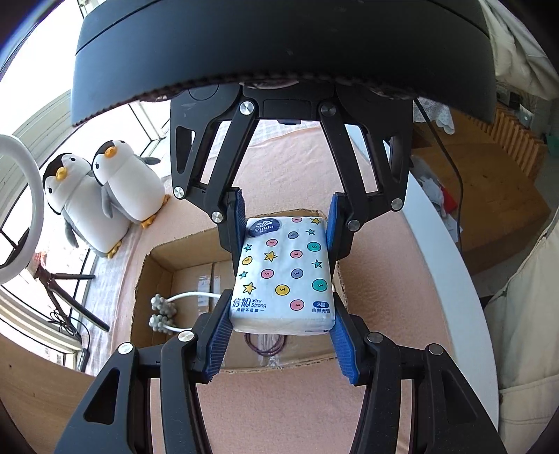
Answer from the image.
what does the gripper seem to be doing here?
picking or placing a patterned pack at a box
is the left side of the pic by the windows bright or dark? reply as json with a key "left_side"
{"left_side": "bright"}
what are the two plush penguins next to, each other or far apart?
next to each other
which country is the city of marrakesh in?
morocco
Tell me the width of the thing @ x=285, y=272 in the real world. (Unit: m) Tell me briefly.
0.050m, roughly.
